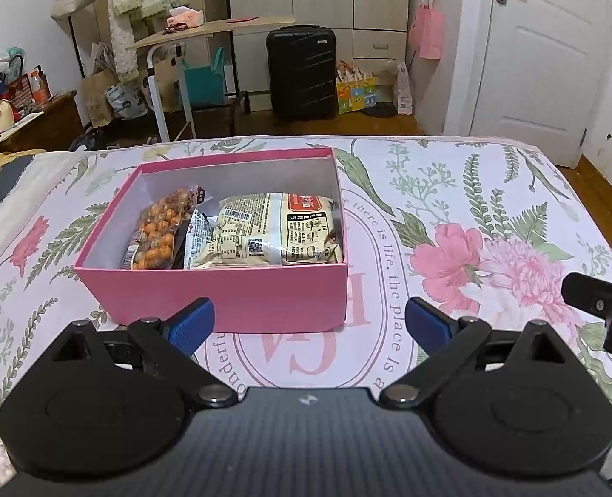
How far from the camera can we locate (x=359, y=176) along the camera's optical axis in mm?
531

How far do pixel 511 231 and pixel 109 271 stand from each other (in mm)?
536

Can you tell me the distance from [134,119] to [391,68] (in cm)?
155.9

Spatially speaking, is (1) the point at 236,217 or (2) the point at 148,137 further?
(2) the point at 148,137

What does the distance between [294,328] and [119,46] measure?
1492 mm

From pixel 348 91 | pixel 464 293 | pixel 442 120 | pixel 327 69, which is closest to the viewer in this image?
pixel 464 293

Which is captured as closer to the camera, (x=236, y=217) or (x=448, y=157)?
(x=236, y=217)

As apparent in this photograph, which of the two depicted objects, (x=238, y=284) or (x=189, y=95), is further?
(x=189, y=95)

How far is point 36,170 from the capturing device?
25.34 inches

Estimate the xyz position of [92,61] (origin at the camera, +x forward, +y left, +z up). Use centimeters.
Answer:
(131.4, 127.9, 107.7)

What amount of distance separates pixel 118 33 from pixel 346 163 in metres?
1.311

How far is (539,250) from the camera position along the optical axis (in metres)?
0.389

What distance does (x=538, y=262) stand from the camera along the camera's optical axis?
1.227 feet

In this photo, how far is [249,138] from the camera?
689 millimetres

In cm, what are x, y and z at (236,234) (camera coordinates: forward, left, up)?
(29.4, 6.5, 1.2)

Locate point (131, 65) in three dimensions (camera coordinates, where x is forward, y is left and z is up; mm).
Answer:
(1144, 827, 844)

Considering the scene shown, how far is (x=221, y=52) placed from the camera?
1.395 m

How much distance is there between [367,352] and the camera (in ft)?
1.030

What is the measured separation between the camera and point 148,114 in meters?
1.525

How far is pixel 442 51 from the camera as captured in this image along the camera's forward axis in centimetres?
119.0

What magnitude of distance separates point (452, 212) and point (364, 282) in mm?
203

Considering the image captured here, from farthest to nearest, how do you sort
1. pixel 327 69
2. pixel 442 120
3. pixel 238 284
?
1. pixel 327 69
2. pixel 442 120
3. pixel 238 284

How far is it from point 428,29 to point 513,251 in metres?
1.336
